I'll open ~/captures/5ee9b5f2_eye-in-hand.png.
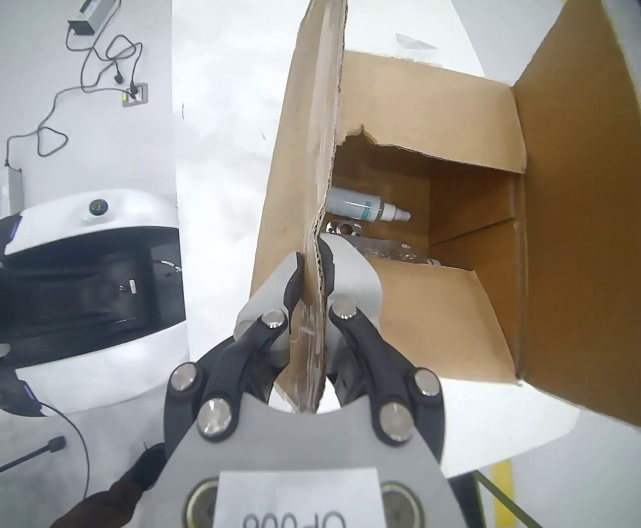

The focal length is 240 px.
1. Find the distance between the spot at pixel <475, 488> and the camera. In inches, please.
29.4 inches
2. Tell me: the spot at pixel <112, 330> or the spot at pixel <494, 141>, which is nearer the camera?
the spot at pixel <494, 141>
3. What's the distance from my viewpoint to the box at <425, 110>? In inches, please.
8.5 inches
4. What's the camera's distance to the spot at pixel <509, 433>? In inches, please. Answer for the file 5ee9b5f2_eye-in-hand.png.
13.2 inches
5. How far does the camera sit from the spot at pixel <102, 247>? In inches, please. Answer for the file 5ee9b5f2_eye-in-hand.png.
25.3 inches
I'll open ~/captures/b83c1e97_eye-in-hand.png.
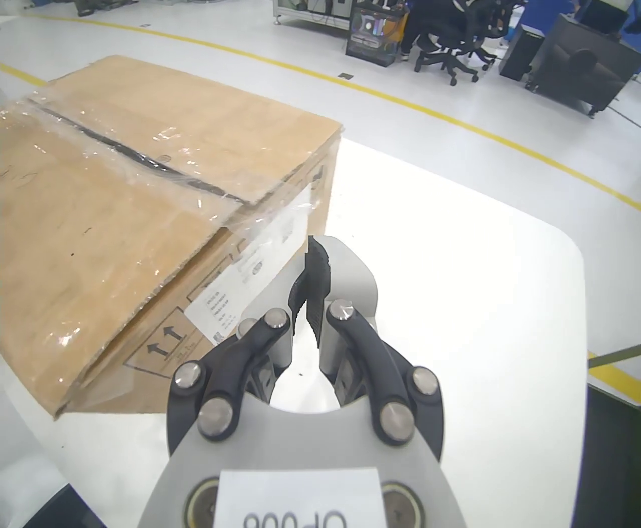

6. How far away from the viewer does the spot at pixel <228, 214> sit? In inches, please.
5.3 inches
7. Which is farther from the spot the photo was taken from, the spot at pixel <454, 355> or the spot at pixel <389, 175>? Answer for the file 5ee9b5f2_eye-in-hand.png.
the spot at pixel <389, 175>
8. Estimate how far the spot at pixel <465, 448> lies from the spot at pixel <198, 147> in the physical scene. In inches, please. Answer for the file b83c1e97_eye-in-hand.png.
13.7 inches
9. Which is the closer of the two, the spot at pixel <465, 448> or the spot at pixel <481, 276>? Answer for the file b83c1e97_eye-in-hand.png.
the spot at pixel <465, 448>
